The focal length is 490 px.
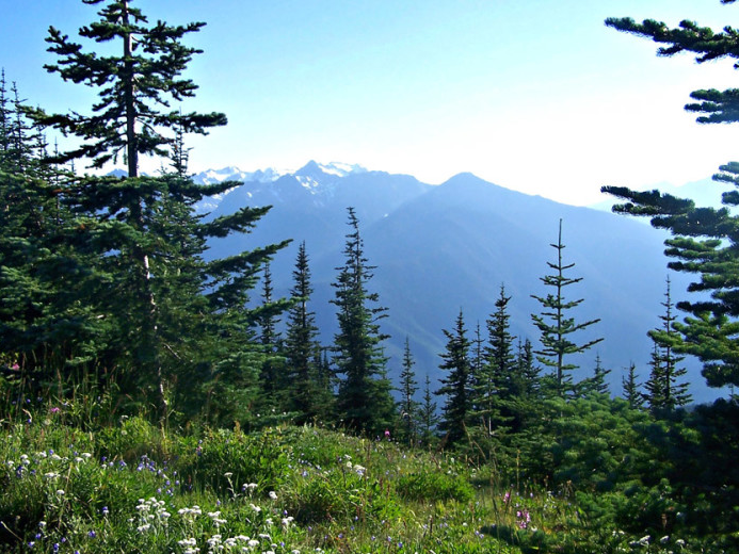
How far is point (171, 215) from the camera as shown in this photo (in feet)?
32.4

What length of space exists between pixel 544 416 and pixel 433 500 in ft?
27.8

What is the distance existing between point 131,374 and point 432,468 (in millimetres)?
4982

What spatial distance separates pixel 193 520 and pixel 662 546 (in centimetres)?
337

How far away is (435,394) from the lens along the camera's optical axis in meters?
34.6

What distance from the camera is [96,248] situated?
7727 mm

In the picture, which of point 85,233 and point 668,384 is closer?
point 85,233

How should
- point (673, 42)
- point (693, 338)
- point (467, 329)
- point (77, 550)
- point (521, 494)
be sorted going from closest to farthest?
point (77, 550), point (673, 42), point (693, 338), point (521, 494), point (467, 329)

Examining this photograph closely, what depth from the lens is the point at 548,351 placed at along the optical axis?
1950cm

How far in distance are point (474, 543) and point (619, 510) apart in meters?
1.16

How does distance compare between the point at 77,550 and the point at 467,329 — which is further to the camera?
the point at 467,329

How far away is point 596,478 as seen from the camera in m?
3.95

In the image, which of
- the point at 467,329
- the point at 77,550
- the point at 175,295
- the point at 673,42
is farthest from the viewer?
the point at 467,329

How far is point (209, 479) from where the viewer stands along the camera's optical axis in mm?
4686

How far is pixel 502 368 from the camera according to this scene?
34.9 m

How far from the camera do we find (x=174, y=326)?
8.44m

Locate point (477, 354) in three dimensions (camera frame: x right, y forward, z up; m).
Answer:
(8.74, 40.48, -6.30)

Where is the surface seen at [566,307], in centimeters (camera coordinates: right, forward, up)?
(776, 1967, -120)

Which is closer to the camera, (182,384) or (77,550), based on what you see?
(77,550)

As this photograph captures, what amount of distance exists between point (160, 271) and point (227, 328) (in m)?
1.55

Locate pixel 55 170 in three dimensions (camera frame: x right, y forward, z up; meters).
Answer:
(-4.72, 7.30, 1.60)

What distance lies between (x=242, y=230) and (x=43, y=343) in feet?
13.3

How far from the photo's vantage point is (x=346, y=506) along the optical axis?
4.41 metres
